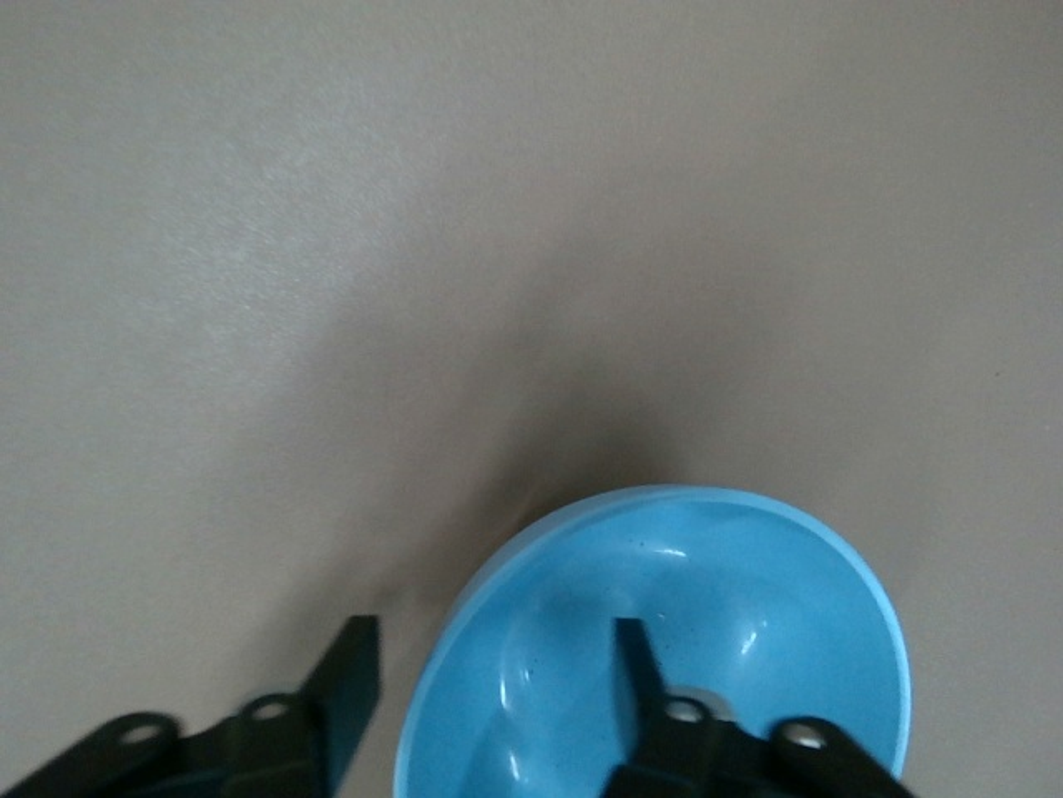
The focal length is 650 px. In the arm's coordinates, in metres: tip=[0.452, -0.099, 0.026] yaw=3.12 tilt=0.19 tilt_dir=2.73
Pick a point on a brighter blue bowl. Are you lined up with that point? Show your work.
Brighter blue bowl: pixel (761, 607)
Spot straight below the gripper: (493, 635)
Error right in the picture ≈ 0.074 m
Error up in the picture ≈ 0.003 m
Picture right, in the arm's axes = (cos(yaw), sin(yaw)) = (cos(3.12), sin(3.12)) = (-1.000, 0.022)
Picture up, in the arm's axes = (-sin(yaw), cos(yaw)) = (-0.022, -1.000)
Move = error right · picture right + error up · picture up = 0.074 · (-1.000, 0.022) + 0.003 · (-0.022, -1.000) = (-0.074, -0.001) m
New position = tip + move = (0.452, -0.099) + (-0.074, -0.001) = (0.378, -0.100) m
Length of the move = √((-0.074)² + (-0.001)²) = 0.074 m
Lined up (within 0.02 m)? 0.074 ≥ 0.02, so no
